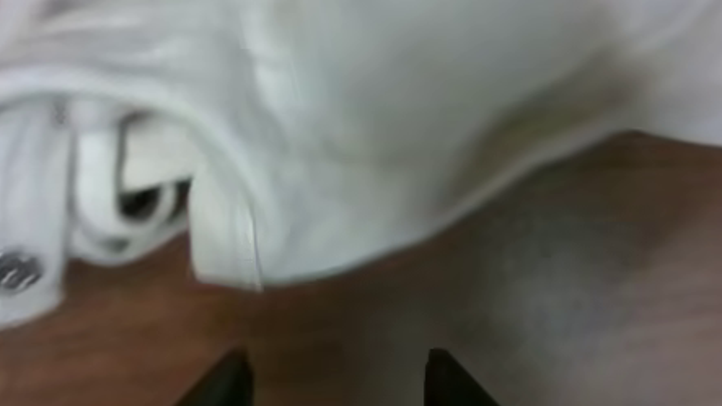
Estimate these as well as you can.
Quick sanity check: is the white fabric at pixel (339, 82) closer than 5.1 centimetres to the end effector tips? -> no
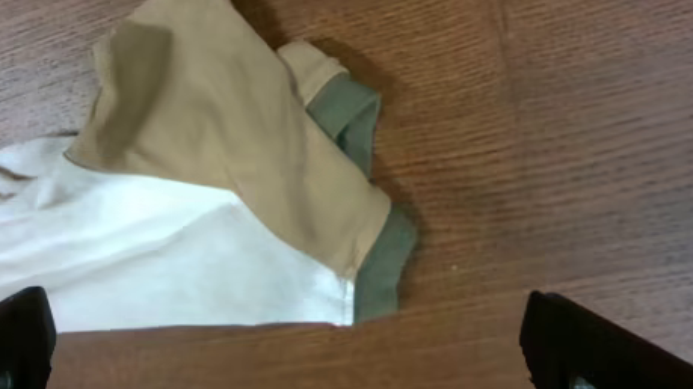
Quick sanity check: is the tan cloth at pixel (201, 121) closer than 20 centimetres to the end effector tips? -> yes
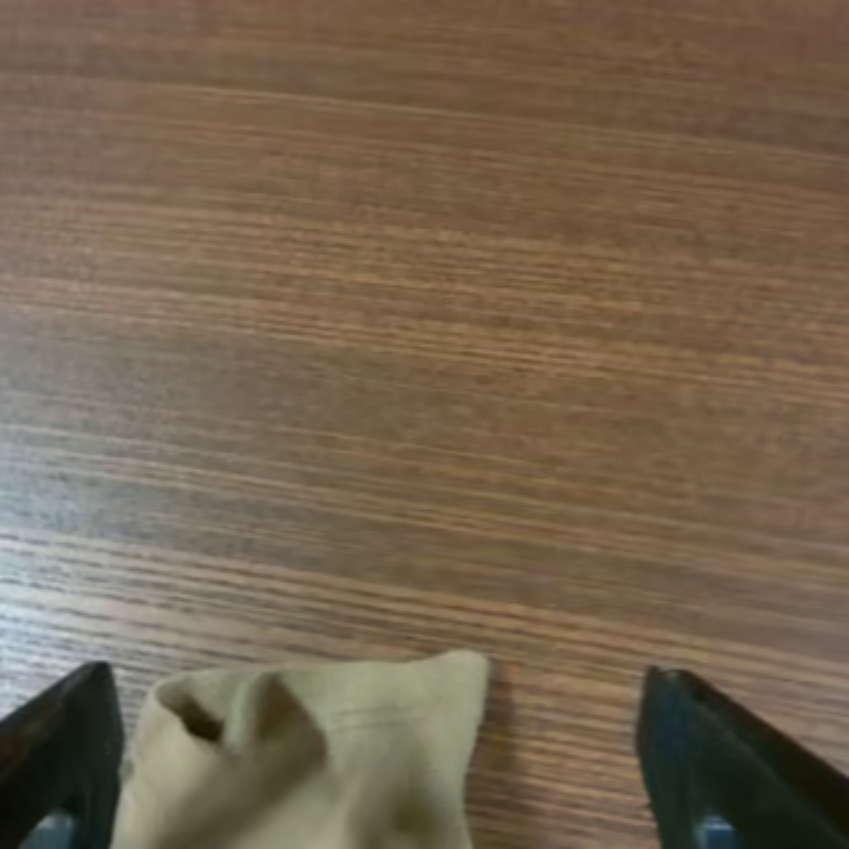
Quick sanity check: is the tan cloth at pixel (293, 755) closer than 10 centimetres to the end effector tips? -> yes
